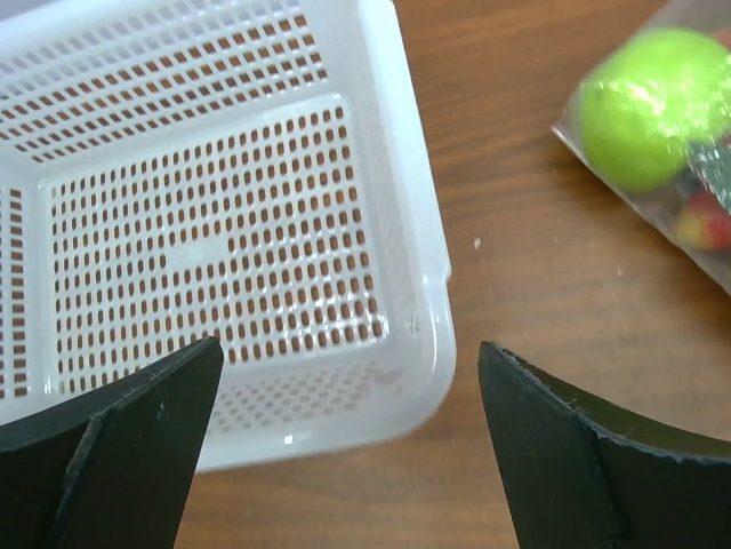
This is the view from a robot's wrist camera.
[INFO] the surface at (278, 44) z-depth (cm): 29
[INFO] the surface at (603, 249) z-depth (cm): 28
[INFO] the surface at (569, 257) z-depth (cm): 28
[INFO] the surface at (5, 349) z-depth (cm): 32
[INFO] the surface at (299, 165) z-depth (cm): 33
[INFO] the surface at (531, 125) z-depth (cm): 30
